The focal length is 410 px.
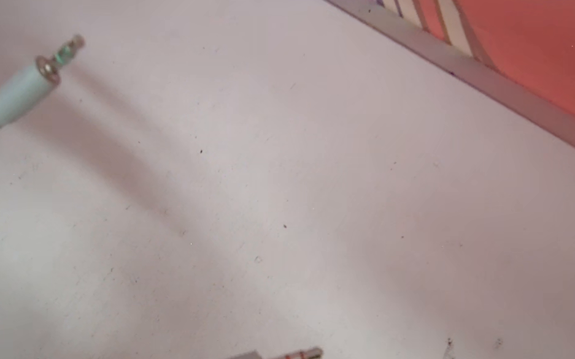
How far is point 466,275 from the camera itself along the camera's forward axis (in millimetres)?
257

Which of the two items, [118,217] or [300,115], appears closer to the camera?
[118,217]

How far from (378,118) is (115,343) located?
213 mm

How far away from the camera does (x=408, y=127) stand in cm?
29.0

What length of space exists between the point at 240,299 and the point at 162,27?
0.639 ft

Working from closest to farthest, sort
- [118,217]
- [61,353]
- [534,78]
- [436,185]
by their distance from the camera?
1. [61,353]
2. [118,217]
3. [436,185]
4. [534,78]

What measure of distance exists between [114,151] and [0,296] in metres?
0.108

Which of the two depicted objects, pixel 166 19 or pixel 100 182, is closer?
pixel 100 182

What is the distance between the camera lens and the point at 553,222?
0.275 m

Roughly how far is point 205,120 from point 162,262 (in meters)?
0.094

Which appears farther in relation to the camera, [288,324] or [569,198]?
[569,198]

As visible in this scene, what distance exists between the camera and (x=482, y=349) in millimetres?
242

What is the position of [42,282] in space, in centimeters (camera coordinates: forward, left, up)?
(22.7, 14.8, -5.9)

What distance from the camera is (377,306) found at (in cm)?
24.4

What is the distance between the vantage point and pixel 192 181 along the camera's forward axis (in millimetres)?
260

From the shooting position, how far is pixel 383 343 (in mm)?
237

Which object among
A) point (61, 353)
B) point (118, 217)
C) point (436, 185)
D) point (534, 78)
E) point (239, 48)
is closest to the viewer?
point (61, 353)

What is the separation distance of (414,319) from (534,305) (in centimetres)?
6.9

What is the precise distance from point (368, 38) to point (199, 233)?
180mm

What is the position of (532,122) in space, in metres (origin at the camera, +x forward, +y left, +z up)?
(0.304, -0.158, 0.034)

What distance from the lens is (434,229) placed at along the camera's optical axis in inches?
10.45

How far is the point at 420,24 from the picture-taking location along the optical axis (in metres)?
0.343

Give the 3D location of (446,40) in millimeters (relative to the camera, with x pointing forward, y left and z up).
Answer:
(339, -115, 97)
